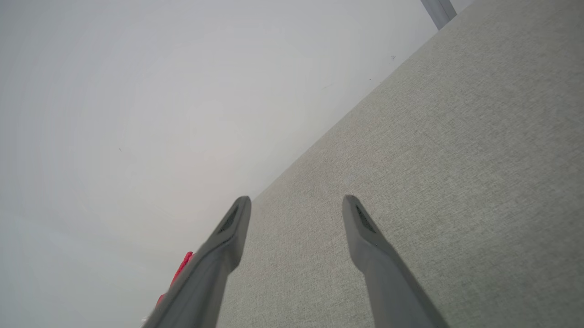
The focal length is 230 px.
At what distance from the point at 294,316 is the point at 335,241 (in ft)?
0.293

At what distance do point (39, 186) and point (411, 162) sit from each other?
43.07 inches

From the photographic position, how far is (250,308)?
296 mm

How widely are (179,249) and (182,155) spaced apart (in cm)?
43.9

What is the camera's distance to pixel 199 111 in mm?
591

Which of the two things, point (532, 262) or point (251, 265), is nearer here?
point (532, 262)

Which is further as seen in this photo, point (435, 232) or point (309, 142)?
point (309, 142)

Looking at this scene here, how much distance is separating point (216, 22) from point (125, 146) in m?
0.432

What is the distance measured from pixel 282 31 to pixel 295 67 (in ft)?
0.262

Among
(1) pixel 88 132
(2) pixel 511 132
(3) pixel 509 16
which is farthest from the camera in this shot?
(1) pixel 88 132

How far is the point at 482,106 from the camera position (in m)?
0.202

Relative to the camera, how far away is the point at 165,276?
3.293 feet

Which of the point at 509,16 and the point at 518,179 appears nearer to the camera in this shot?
the point at 518,179

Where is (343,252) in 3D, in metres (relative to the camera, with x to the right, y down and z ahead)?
(0.051, 0.071, 0.228)

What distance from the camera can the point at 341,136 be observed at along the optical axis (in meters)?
0.372

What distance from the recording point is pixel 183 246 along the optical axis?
2.892 ft

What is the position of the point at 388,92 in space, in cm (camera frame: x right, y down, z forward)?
(14.6, -13.7, 34.8)

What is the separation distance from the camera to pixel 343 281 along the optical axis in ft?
0.691

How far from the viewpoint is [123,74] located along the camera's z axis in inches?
21.32

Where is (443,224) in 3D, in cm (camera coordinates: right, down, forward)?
(11.5, 3.3, 17.2)

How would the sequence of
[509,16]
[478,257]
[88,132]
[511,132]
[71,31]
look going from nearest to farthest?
1. [478,257]
2. [511,132]
3. [509,16]
4. [71,31]
5. [88,132]

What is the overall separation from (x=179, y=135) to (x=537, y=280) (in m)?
0.703

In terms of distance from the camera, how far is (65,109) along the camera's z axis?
1.917 feet
